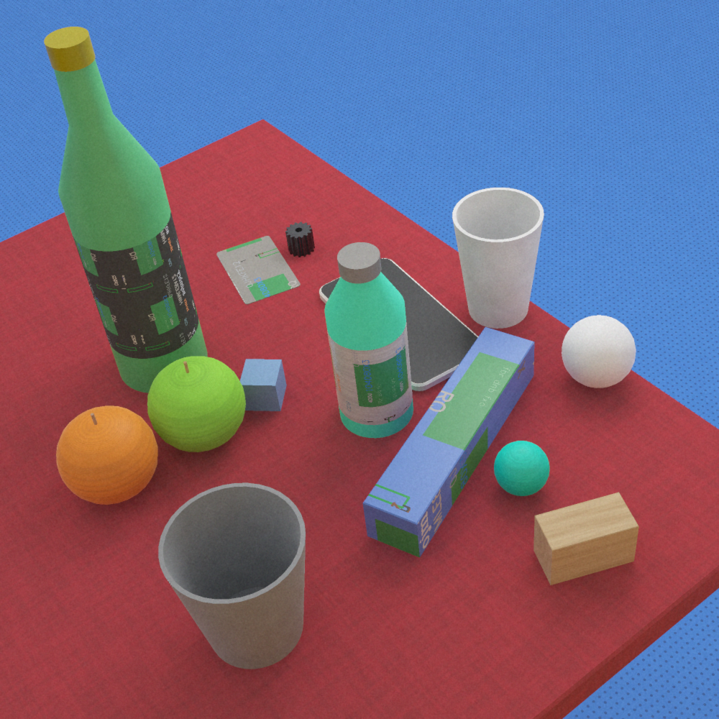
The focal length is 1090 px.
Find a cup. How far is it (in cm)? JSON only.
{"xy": [498, 261], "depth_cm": 86.4}
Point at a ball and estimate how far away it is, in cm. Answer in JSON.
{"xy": [598, 351], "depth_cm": 82.6}
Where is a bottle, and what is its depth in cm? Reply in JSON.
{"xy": [121, 223], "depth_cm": 78.8}
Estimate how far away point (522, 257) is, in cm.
86.7
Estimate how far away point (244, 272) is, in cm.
101.0
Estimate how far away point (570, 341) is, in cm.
84.1
